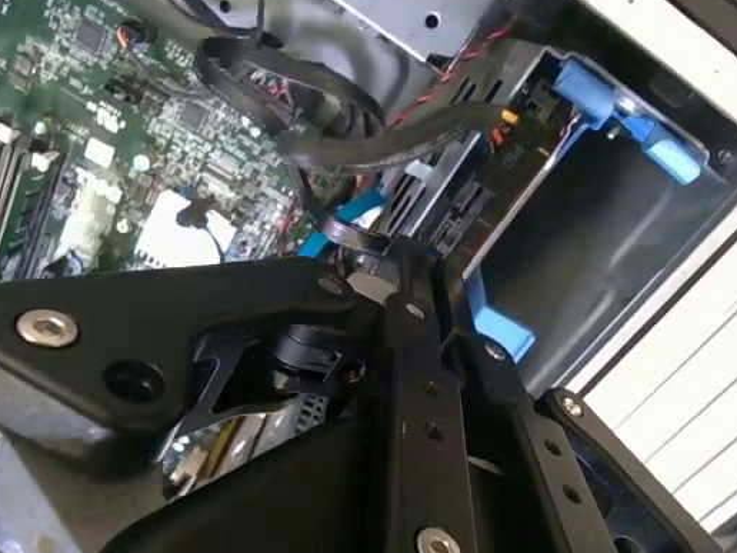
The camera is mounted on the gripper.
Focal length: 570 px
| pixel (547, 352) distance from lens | 204mm |
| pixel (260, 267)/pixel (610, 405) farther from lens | pixel (610, 405) |
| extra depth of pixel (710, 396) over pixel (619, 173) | 134mm |
